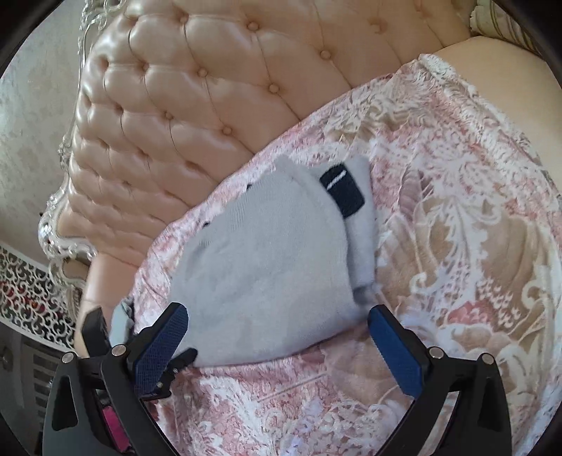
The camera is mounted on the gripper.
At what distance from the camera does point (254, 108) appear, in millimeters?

377 mm

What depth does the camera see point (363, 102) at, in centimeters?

25.6 cm

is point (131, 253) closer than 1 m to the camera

yes

